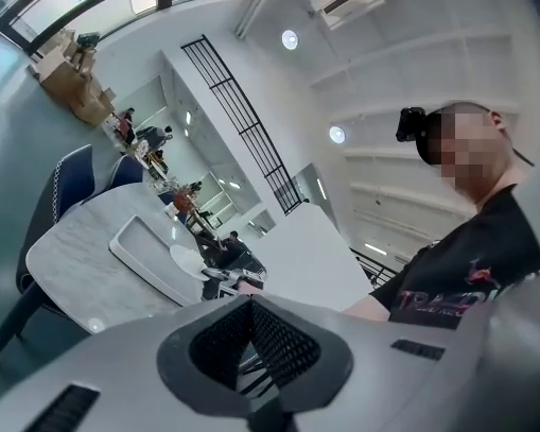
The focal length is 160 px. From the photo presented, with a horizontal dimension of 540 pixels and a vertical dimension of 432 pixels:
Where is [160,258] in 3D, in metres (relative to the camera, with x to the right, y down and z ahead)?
(-0.400, 0.161, 0.500)

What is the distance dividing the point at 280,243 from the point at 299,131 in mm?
3527

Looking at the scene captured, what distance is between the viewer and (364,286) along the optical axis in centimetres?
310.8

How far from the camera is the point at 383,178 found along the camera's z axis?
4.778 m

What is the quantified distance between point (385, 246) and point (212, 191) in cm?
759.0

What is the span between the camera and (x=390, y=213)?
17.157 feet

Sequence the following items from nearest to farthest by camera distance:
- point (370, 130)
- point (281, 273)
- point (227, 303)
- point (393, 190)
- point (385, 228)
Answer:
point (227, 303)
point (281, 273)
point (370, 130)
point (393, 190)
point (385, 228)

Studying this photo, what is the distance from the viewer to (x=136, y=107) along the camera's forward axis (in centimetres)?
356.8

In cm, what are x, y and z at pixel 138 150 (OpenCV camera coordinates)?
(-231.8, -119.9, 216.9)

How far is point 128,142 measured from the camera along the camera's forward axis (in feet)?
11.937

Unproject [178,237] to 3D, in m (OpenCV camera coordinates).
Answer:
(-0.562, 0.135, 0.889)

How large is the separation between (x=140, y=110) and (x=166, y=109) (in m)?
0.932

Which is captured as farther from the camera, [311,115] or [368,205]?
[368,205]

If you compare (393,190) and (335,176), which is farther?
(335,176)

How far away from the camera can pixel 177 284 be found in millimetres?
482

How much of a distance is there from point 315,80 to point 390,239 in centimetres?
637.3

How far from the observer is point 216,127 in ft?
12.431

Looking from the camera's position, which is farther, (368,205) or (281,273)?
(368,205)

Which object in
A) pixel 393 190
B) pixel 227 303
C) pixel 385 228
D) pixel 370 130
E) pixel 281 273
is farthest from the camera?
pixel 385 228

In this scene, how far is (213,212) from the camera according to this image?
639.2cm

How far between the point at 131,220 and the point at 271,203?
4790 mm

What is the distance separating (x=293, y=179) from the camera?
5.373m

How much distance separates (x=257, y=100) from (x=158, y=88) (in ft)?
10.972
